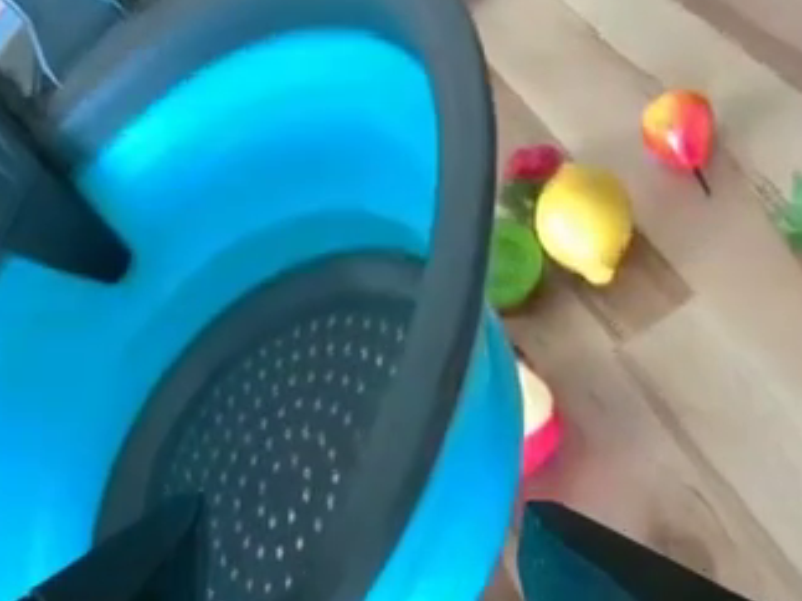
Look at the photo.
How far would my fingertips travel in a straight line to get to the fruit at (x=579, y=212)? 0.306 meters.
